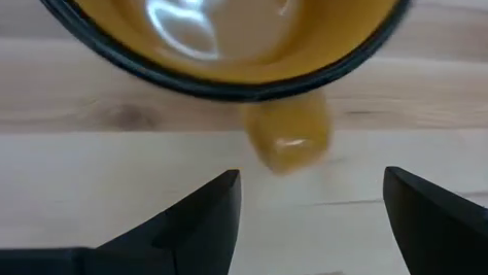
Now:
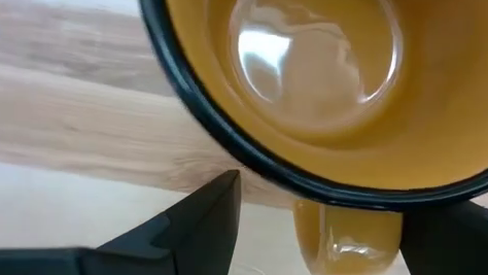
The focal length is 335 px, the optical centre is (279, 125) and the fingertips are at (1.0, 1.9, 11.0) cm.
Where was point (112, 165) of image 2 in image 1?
[12, 117]
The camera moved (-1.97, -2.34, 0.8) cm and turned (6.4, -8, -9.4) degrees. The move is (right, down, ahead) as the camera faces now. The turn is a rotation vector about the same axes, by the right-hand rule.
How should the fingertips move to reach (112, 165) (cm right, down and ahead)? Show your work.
Same point in image 1: (12, 117)
Lens distortion: small
Corrected for the turn = (12, 117) rotated by (-6.4, 8, 9.4) degrees = (83, 118)
Parallax in y = 118 - 165 = -47 px
Pixels from centre = 118 - 125 = -7 px
Depth = (focal length * move down - pixels from centre * move ahead) / parallax = (335 * (-2.34) - (-7) * 0.8) / (-47) = (-783.9 - (-5.6)) / (-47) = -778.3 / (-47) = 16.6 cm
Right of the camera = (x - centre x) * depth / focal length = (112 - 279) * 16.6 / 335 = -8.3 cm
Down from the camera = (y - centre y) * depth / focal length = (165 - 125) * 16.6 / 335 = 2.0 cm
From the fingertips = (right, down, depth) - fingertips = (-8.3, 2.0, 16.6) - (1.0, 1.9, 11.0) = (-9.3, 0.1, 5.6) cm
Is that point where the fingertips would close? no
